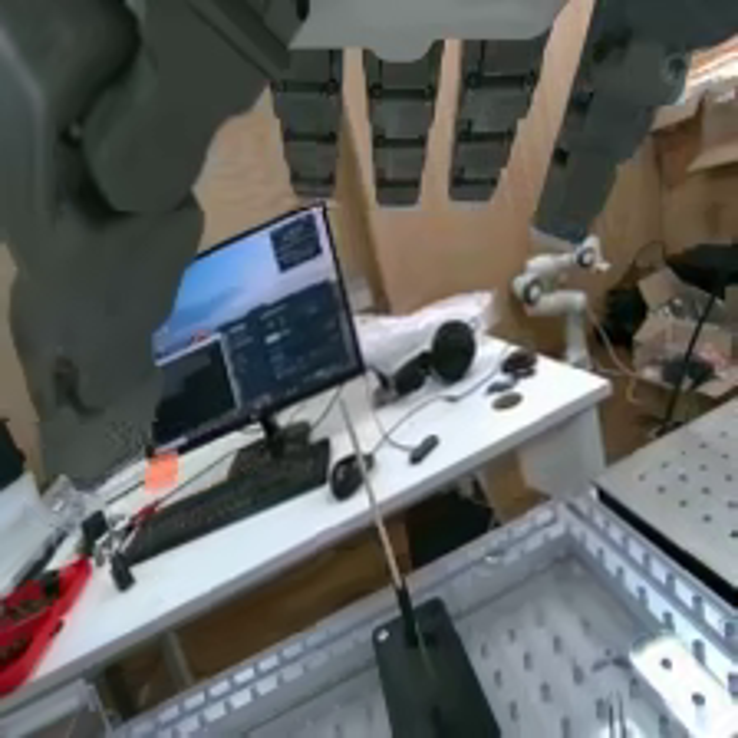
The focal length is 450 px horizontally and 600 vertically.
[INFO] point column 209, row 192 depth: 2533 millimetres
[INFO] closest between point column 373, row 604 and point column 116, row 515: point column 373, row 604
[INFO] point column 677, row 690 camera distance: 283 millimetres
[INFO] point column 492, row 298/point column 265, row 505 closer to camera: point column 265, row 505
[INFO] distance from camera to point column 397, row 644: 383 millimetres
